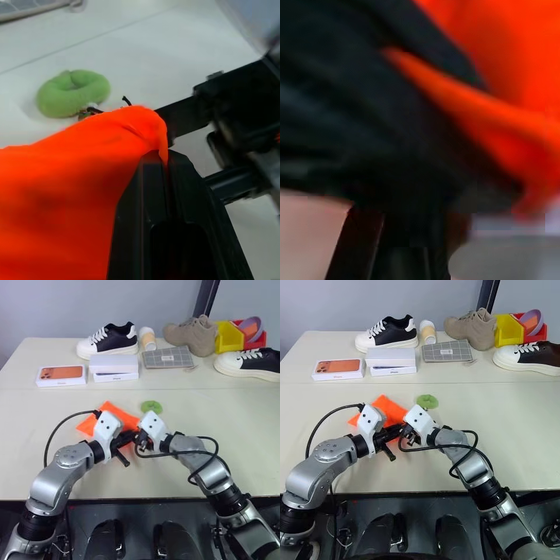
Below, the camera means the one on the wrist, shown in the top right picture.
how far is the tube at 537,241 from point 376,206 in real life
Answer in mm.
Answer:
26
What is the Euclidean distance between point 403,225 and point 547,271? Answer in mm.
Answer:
32
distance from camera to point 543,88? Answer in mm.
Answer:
70
